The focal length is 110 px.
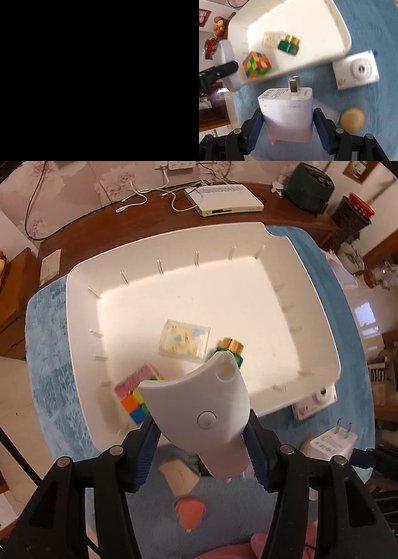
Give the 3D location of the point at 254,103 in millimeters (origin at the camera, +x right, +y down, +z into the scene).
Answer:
(-152, 80, 343)

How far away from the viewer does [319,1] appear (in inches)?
8.67

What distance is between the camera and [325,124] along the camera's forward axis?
83 millimetres

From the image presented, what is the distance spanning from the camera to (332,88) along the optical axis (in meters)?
0.224

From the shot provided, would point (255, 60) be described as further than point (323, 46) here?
Yes

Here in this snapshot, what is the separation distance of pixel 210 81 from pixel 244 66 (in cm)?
20.5

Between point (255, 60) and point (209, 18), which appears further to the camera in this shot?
point (209, 18)

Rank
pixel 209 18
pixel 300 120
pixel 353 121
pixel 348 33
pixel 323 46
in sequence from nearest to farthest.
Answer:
pixel 300 120, pixel 348 33, pixel 353 121, pixel 323 46, pixel 209 18

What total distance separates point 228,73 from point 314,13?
0.776ft

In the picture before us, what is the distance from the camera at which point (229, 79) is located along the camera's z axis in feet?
0.444

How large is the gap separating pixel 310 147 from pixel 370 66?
24.3 centimetres

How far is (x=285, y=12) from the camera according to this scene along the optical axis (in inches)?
10.62

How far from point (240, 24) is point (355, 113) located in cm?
44.0

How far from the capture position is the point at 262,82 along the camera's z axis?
0.318 meters

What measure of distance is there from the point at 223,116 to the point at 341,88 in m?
2.596

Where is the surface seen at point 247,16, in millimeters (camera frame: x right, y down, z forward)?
(-168, -222, 291)

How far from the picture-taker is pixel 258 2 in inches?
9.53

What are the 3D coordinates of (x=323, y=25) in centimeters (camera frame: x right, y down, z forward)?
(6.1, -12.8, 22.3)

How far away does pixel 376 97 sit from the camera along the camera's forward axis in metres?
0.177

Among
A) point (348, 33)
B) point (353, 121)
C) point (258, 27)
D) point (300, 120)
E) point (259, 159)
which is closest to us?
point (300, 120)

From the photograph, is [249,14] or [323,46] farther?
[249,14]

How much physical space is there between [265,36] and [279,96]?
24.3 cm

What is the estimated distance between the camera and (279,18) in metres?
0.279
